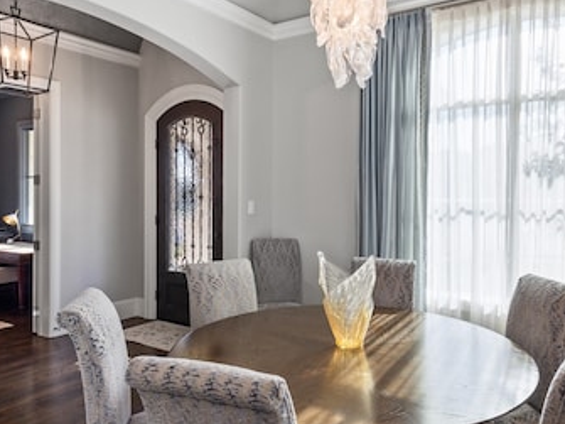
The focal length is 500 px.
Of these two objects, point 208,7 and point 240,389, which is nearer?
point 240,389

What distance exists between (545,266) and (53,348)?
13.5 ft

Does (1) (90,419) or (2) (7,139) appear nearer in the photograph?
(1) (90,419)

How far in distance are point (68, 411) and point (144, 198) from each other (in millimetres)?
2766

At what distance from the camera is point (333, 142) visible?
13.8 feet

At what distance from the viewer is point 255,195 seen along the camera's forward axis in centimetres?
443

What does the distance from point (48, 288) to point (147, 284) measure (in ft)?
3.46

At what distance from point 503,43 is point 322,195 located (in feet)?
5.98

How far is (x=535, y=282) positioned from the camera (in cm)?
229

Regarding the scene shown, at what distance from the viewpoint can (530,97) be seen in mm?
3160

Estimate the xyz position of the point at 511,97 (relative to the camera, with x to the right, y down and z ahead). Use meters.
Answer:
(1.54, -0.77, 3.24)

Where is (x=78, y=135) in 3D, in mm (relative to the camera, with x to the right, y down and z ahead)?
(-2071, -786, 5170)

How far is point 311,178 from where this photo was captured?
4335 mm

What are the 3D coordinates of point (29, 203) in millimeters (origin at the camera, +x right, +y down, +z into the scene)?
(-3744, -142, 7611)

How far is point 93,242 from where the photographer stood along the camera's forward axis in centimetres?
535

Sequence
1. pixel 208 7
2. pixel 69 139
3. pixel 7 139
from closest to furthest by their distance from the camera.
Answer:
pixel 208 7 < pixel 69 139 < pixel 7 139

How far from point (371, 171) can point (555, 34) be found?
154 centimetres

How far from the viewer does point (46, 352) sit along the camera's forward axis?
454cm

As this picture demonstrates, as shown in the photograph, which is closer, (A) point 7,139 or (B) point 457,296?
(B) point 457,296

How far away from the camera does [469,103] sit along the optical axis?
343 cm

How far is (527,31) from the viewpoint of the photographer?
3177 millimetres

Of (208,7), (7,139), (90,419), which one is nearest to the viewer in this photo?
(90,419)

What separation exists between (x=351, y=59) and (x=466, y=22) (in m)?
1.62
